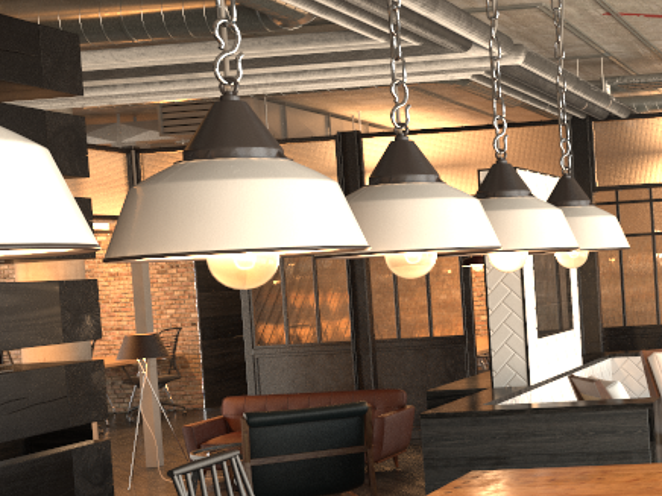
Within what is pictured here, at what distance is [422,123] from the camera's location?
13.7 metres

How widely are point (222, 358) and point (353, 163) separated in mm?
6956

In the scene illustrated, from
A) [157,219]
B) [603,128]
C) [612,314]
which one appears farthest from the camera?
[612,314]

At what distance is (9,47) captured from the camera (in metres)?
6.29

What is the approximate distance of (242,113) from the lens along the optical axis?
196 cm

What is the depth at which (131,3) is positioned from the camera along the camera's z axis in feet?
22.4

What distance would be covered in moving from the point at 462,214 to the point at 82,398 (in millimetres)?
4347

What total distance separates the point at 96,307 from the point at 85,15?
4.69 feet

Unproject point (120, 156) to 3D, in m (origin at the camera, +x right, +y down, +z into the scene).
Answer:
(-1.65, -0.75, 11.82)

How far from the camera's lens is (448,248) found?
2.42m

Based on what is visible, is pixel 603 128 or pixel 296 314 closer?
pixel 603 128

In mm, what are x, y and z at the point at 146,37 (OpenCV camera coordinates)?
(-839, -1028, 6896)

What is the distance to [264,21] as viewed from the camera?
6.60m

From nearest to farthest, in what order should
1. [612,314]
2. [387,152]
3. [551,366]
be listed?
[387,152], [551,366], [612,314]

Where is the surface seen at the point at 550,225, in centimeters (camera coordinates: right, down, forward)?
(51, -6, 307)

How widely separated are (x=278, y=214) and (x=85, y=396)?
4.89 m

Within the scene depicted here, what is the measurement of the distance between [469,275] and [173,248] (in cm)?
1011

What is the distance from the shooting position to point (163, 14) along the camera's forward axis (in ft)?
22.2

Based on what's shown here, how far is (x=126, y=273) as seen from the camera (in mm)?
17568

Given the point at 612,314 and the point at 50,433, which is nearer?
the point at 50,433

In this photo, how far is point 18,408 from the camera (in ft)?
20.1

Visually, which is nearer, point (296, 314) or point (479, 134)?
point (479, 134)

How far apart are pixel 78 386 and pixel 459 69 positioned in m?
2.77
